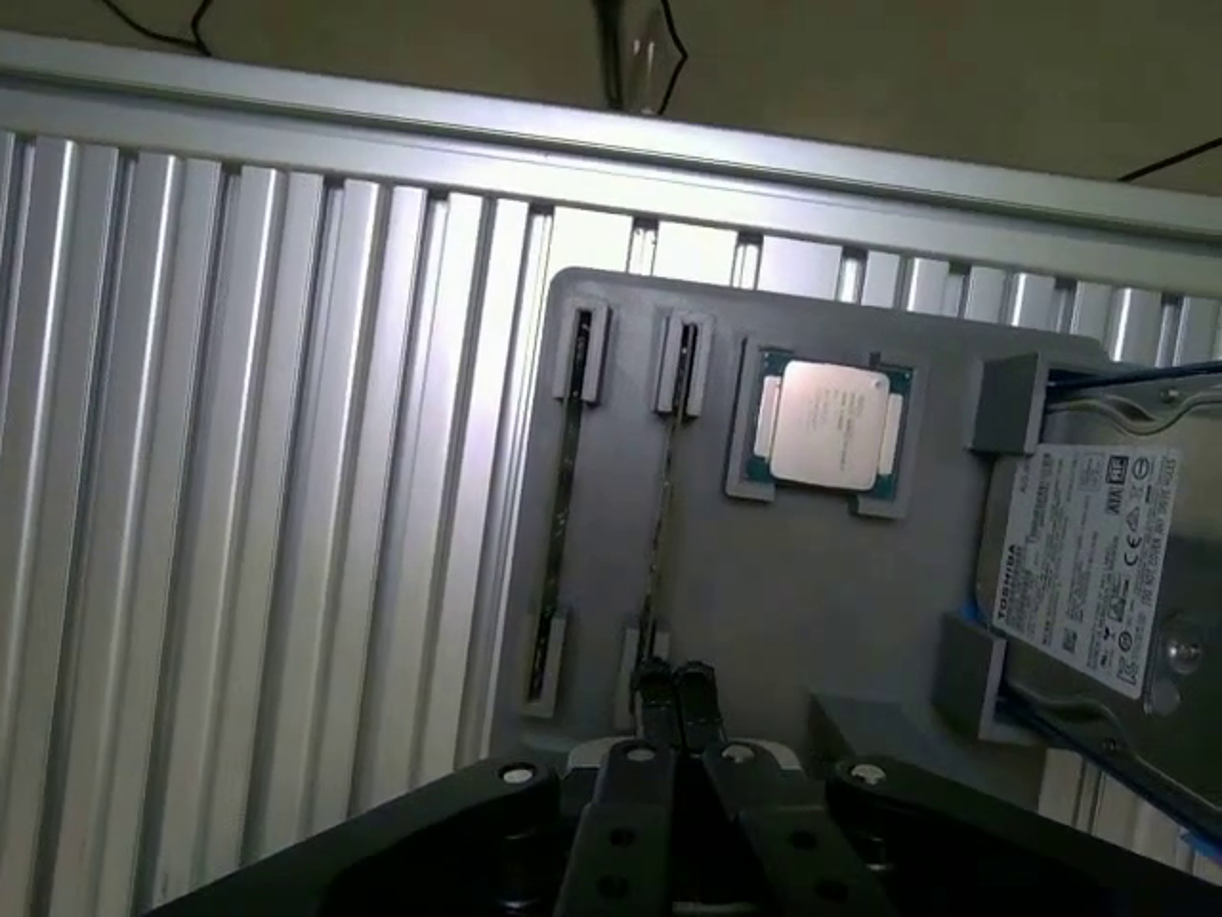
What gripper opening do I need for the square silver processor chip at pixel [821, 430]?
Options: 0.015m | 0.009m | 0.044m | 0.026m
-> 0.044m
